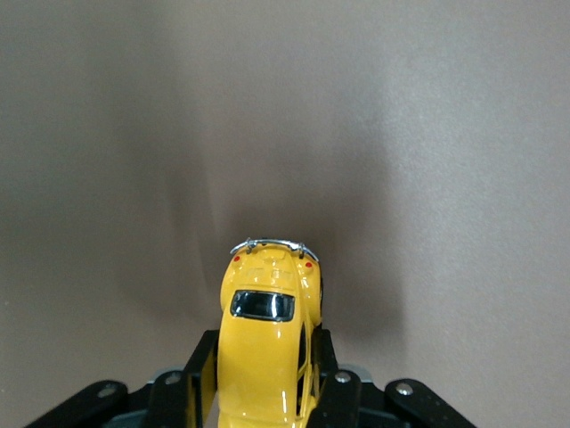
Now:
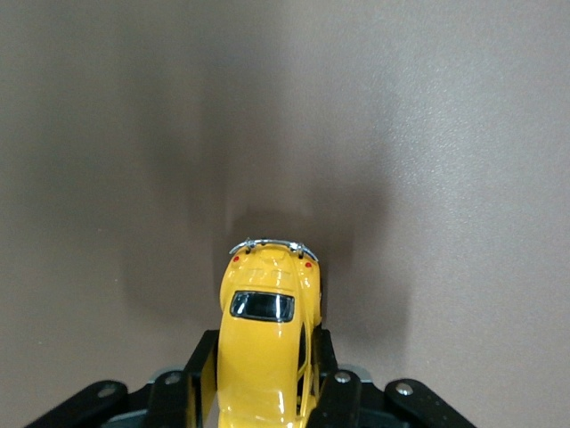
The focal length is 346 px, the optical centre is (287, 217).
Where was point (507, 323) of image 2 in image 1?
out of view
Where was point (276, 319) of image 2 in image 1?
moved
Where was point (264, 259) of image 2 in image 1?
moved
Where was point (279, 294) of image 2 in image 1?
moved
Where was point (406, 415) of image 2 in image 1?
on the gripper
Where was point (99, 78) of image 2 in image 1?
hidden
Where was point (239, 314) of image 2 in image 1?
moved
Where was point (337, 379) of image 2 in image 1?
on the gripper
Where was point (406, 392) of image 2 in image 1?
on the gripper
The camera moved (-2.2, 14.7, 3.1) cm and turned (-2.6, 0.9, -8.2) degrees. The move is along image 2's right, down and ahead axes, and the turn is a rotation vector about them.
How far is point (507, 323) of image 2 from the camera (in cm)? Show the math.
Match in image 1: out of view, so can't triangulate
Estimated depth ≈ 15.3 cm
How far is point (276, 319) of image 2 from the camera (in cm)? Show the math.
Match in image 1: it moved, so can't triangulate
Estimated depth ≈ 13.2 cm
